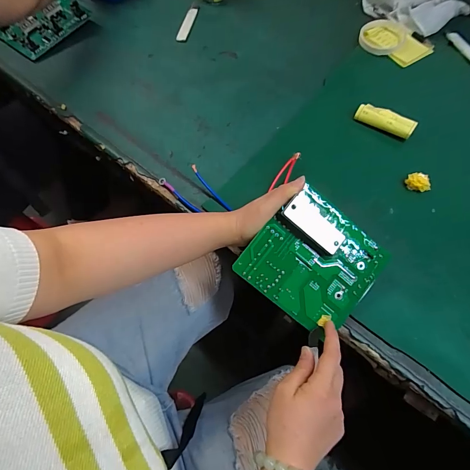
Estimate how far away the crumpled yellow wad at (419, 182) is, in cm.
49.1
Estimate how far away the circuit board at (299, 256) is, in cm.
38.4
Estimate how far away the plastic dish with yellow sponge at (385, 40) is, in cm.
64.8
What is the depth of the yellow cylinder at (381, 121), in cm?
53.8
